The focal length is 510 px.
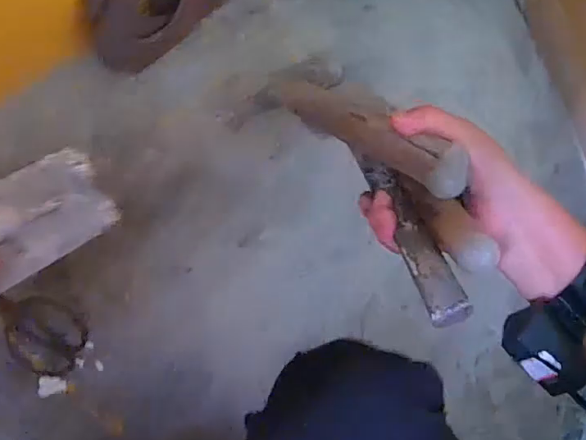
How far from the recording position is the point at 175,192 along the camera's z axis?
2.070 feet

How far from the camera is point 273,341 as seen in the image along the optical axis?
64.0 cm

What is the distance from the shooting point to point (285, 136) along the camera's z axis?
69.3cm

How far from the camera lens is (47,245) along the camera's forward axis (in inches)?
15.59

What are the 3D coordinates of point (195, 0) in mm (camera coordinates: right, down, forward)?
(-118, -280, 593)

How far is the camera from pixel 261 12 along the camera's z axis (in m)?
0.69

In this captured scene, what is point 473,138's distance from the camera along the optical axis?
12.25 inches

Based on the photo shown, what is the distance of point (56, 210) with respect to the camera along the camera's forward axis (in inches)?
15.81

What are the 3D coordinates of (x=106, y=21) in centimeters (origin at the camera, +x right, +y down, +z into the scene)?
(-19.6, -21.3, 48.5)

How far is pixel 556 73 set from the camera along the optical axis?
0.86 m

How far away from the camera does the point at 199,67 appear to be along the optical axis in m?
0.65
